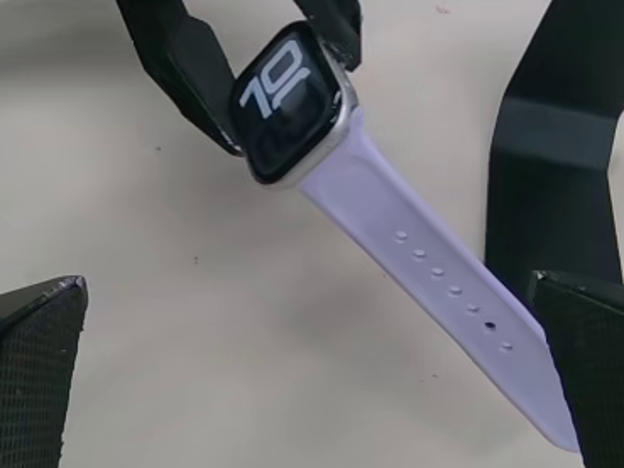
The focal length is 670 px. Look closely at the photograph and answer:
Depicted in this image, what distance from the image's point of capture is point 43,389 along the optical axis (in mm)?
80

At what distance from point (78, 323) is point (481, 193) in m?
0.23

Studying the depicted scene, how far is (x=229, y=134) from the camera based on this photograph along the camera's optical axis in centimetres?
18.4

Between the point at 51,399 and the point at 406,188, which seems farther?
the point at 406,188

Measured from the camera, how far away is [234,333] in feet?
0.77

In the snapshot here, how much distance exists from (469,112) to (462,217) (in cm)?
6.6

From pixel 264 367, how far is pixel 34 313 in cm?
15.7

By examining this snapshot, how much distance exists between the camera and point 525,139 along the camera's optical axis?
12.09 inches

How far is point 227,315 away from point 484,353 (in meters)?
0.10

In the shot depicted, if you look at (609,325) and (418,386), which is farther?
(418,386)

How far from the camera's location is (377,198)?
164mm

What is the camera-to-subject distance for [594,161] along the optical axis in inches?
12.09

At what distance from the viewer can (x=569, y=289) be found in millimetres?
97

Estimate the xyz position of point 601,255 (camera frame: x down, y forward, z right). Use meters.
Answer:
(0.009, 0.277, 0.115)

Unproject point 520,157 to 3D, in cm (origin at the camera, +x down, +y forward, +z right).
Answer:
(-3.4, 30.5, 9.2)

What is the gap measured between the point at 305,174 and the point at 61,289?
8.8 centimetres

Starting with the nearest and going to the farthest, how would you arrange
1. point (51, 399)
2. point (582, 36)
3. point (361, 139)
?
point (51, 399) < point (361, 139) < point (582, 36)

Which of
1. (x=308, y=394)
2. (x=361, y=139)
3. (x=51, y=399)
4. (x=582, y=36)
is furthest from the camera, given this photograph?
(x=582, y=36)

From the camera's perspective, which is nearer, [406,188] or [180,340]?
[406,188]

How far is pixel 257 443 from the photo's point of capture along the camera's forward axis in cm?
21.2

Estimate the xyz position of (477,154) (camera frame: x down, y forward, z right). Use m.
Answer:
(-0.036, 0.309, 0.074)

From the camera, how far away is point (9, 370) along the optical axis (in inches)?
2.71
